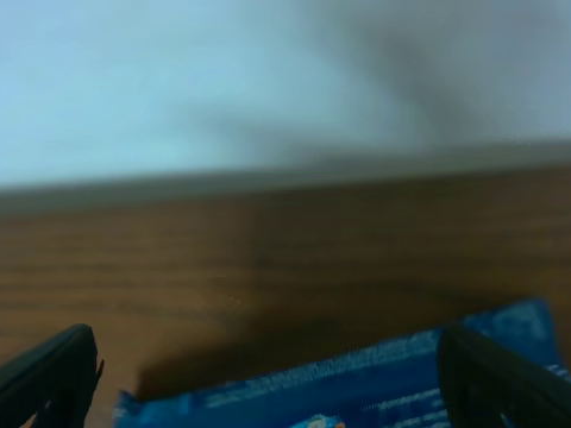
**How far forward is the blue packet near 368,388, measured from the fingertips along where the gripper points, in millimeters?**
The blue packet near 368,388: 41 mm.

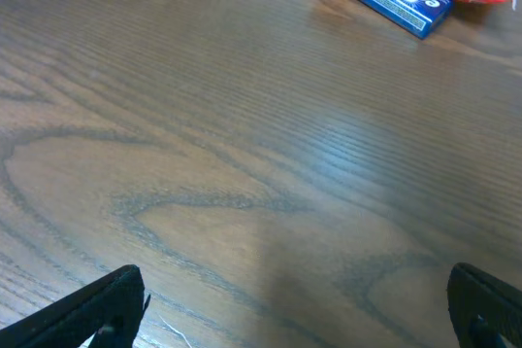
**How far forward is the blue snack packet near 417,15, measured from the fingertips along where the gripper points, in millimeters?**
The blue snack packet near 417,15: 216 mm.

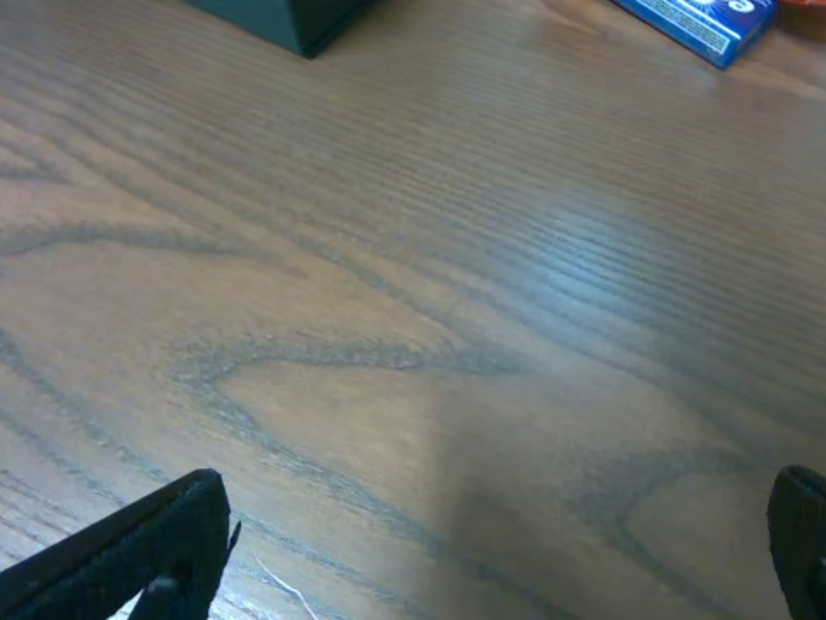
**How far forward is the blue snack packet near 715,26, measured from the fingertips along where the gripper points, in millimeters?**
The blue snack packet near 715,26: 216 mm.

